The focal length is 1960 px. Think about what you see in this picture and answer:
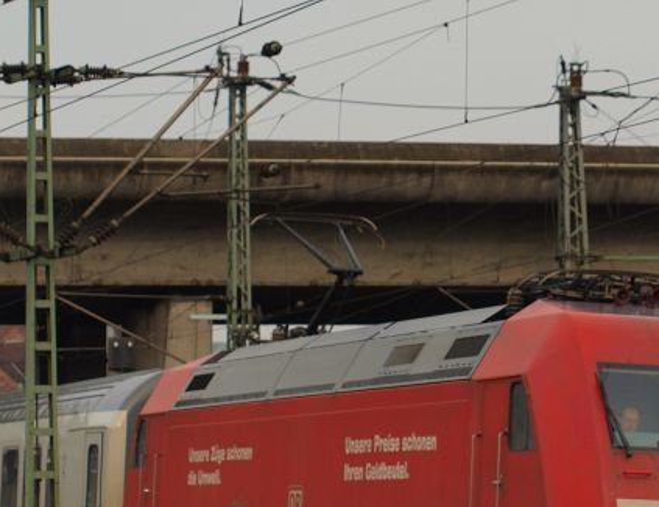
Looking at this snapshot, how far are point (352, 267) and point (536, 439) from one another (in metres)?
10.5

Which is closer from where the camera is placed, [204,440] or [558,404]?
[558,404]

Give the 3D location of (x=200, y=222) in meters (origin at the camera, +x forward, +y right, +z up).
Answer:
(42.39, -2.78, 0.67)

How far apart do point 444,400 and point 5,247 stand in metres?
27.4

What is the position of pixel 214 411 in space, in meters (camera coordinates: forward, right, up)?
(21.25, -1.24, -1.70)

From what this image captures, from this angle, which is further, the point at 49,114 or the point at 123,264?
the point at 123,264

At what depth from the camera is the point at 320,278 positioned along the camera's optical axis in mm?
43687

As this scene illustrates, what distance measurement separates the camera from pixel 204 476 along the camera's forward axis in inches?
839

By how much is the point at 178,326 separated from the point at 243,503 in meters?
23.6

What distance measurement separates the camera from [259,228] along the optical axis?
4322 centimetres

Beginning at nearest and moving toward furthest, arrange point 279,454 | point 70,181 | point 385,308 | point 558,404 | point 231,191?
point 558,404 < point 279,454 < point 231,191 < point 70,181 < point 385,308

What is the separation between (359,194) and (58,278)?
6.63 metres

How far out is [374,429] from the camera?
699 inches

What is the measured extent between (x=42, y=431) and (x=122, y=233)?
20347 mm

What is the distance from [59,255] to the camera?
20314 mm

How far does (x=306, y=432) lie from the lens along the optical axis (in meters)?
19.0

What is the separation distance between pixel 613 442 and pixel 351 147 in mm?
27535

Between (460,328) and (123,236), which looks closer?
(460,328)

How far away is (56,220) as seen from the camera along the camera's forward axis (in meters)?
44.0

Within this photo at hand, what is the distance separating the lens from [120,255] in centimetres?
4212

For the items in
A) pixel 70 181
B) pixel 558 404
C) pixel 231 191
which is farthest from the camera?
pixel 70 181

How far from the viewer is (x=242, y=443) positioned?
2040 centimetres

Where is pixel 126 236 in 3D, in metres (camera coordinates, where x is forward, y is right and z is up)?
(42.13, -4.32, 0.36)
